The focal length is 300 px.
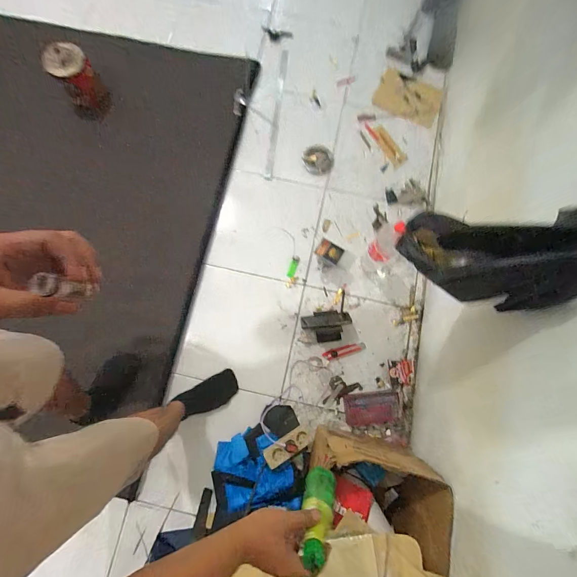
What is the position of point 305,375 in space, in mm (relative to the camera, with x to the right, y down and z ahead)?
(58, 300, 1028)

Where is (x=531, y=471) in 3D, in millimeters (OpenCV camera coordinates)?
(424, 320, 522)

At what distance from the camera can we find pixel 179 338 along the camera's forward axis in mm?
1111

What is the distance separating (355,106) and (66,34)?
1.187 meters

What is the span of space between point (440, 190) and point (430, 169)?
0.524 feet

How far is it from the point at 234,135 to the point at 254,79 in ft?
0.774

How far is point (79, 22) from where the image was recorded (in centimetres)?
148.3

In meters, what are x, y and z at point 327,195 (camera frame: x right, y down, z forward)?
(0.154, -0.364, 1.175)

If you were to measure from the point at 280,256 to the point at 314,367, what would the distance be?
416mm

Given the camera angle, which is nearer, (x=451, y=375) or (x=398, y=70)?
(x=451, y=375)

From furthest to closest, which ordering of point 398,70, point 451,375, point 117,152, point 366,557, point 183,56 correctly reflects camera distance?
point 117,152, point 398,70, point 183,56, point 451,375, point 366,557

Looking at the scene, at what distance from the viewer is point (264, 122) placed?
4.086 ft

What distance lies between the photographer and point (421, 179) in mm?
1169

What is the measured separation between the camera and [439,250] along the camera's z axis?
594 mm

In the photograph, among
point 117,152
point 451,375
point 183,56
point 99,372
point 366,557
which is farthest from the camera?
point 117,152

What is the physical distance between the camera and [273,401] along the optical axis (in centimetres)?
100.4

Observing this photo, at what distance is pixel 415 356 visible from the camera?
1.045 meters

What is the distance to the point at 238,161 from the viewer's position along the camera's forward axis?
1.214 meters

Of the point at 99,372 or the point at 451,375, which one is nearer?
the point at 451,375

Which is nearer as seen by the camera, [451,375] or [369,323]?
[451,375]

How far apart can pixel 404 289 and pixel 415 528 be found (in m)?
0.711

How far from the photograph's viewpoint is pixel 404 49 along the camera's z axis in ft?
4.193

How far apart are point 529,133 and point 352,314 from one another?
834mm
